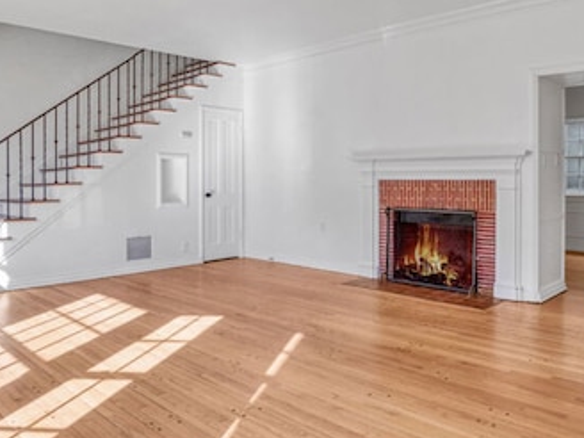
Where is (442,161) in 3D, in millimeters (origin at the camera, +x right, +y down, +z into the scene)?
(1601, -623, 5787)

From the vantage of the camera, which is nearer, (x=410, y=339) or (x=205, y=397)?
(x=205, y=397)

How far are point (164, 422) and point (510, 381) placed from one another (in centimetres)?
201

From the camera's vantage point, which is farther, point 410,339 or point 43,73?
point 43,73

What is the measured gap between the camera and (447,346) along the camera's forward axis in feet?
13.3

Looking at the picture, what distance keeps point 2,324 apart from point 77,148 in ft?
11.4

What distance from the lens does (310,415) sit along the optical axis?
9.64 feet

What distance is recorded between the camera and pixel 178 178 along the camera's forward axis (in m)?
7.66

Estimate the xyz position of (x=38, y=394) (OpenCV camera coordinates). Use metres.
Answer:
(-1.45, 1.00, 3.27)

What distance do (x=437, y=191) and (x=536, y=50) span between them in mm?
1720

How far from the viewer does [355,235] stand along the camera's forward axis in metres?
6.79

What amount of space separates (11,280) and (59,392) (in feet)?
11.0

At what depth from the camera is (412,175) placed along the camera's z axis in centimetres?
609

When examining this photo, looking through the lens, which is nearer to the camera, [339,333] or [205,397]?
[205,397]

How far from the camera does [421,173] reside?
6018mm

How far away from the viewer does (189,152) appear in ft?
25.2

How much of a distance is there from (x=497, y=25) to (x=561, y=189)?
1.87m

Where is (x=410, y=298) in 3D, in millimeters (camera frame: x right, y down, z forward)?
(1188, 779, 5558)

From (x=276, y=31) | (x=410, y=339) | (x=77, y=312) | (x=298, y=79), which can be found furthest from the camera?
(x=298, y=79)

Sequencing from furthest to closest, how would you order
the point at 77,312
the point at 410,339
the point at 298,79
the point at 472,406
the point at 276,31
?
the point at 298,79 → the point at 276,31 → the point at 77,312 → the point at 410,339 → the point at 472,406

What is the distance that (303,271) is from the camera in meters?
7.07

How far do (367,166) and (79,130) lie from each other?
4101mm

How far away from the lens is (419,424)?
283 cm
